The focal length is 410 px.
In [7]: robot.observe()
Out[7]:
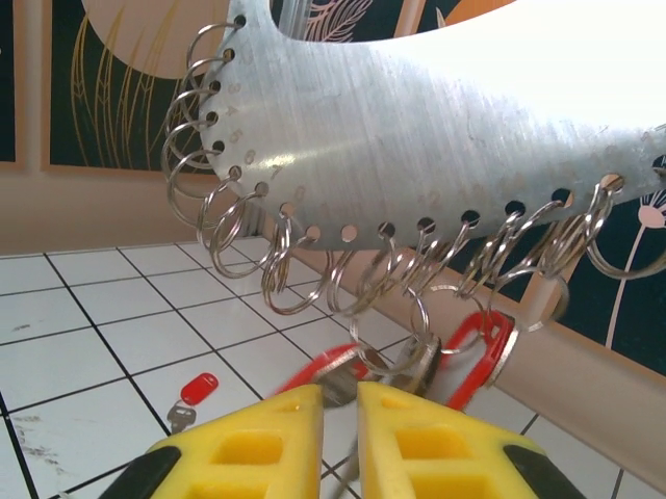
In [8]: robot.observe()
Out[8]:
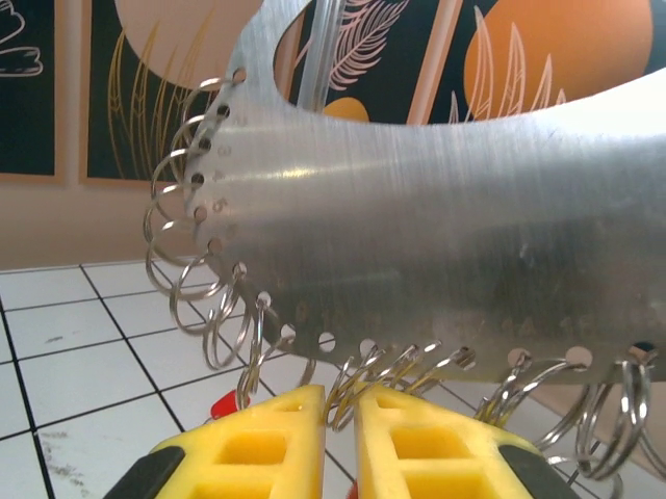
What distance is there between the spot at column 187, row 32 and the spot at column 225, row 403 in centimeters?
57.9 centimetres.
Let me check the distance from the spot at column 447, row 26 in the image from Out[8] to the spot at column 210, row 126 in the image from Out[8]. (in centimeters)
65.1 centimetres.
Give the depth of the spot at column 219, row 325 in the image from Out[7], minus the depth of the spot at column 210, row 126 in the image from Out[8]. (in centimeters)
43.6 centimetres.
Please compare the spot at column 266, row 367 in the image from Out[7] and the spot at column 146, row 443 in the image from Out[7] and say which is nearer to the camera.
The spot at column 146, row 443 in the image from Out[7].
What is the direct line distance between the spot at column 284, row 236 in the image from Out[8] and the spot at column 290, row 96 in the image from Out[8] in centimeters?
79.5 centimetres.
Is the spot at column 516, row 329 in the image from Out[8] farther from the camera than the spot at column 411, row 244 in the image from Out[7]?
No.
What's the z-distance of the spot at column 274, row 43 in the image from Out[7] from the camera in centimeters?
11.1 centimetres.
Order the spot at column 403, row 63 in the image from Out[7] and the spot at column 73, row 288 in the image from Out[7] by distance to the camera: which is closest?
The spot at column 403, row 63 in the image from Out[7].
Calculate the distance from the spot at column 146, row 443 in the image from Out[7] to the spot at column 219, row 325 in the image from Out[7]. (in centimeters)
20.1 centimetres.
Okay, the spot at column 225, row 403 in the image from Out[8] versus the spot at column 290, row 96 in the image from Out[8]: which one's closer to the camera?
The spot at column 225, row 403 in the image from Out[8].
